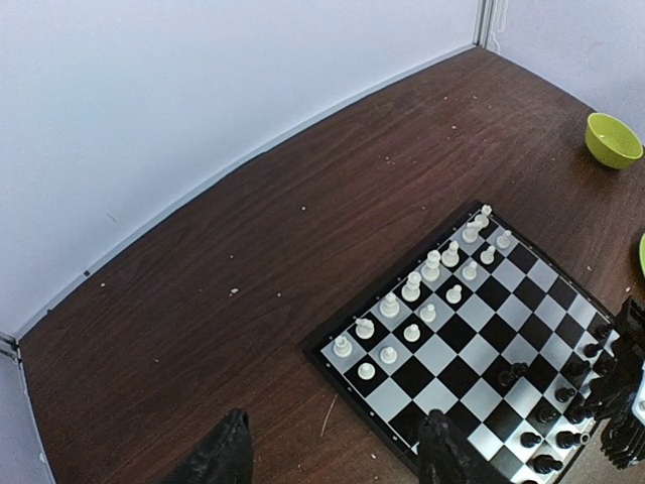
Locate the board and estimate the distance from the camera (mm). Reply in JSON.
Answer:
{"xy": [454, 353], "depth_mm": 308}

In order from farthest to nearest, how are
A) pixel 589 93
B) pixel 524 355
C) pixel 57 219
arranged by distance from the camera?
pixel 589 93 → pixel 57 219 → pixel 524 355

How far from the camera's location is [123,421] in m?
0.311

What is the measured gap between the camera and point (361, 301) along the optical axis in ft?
1.193

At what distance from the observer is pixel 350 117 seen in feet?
1.749

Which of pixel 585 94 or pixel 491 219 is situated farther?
pixel 585 94

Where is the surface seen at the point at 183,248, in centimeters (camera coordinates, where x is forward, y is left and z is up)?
(42.8, 19.9, 0.5)

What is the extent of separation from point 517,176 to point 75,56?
0.594m

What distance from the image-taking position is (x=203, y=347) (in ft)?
1.161

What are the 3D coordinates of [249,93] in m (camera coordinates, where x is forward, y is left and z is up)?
(0.455, 0.121, 0.234)

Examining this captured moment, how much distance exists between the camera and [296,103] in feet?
1.716

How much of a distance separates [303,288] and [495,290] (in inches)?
8.37

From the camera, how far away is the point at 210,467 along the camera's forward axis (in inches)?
2.45

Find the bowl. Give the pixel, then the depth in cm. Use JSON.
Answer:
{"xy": [614, 139], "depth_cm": 44.3}

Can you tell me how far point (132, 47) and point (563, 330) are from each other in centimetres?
58.3

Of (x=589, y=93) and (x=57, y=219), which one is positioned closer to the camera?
(x=57, y=219)

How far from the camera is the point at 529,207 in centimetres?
40.7

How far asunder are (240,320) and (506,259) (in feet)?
1.019

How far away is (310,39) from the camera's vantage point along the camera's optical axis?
17.79 inches
